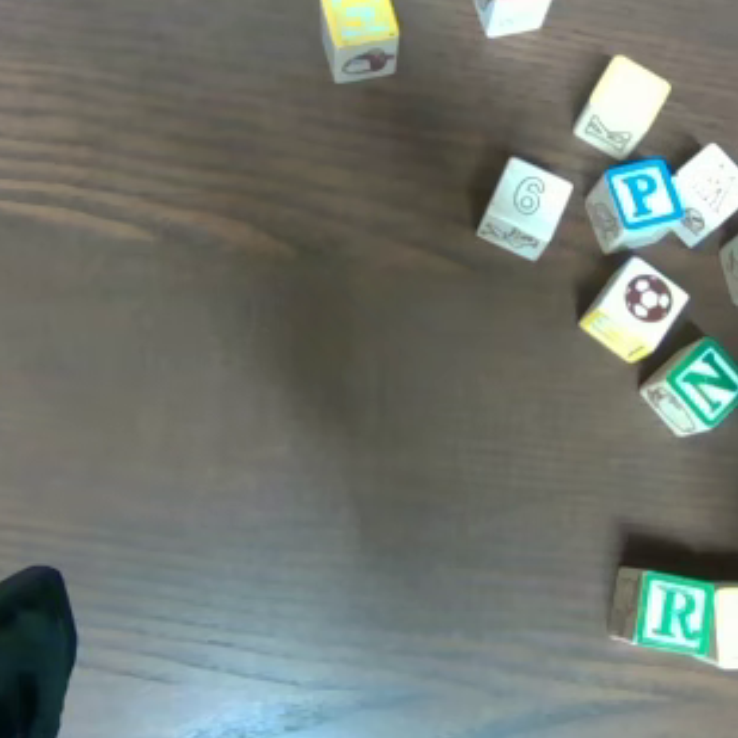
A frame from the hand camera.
[request] Let me know whether the white cube @ (529, 199) exceeds 72 mm in width. Reply YES or NO.
[reply] NO
